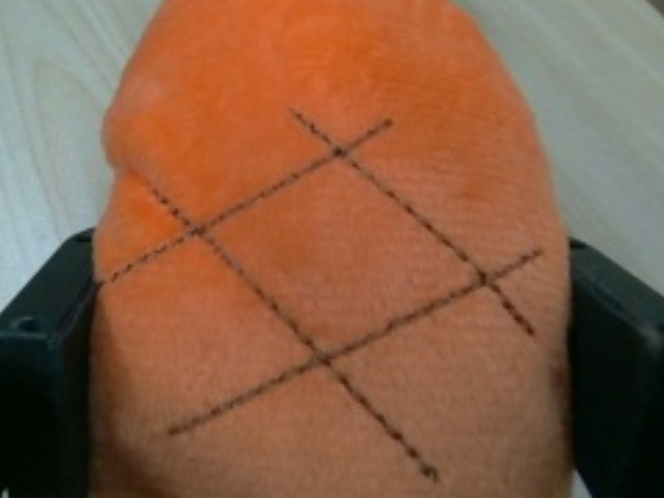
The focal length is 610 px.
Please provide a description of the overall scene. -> A soft, fuzzy orange object with dark stitched lines crossing one another fills most of the view. Black gripper parts are visible on its left and right sides. A pale surface with a wood-like grain appears behind it.
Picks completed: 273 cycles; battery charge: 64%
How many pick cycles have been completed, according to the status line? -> 273 cycles
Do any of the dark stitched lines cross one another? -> Yes, they do.
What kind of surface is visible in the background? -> A pale surface with a wood-like grain.
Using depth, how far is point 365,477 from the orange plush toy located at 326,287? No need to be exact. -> 2cm
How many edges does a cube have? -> Twelve edges
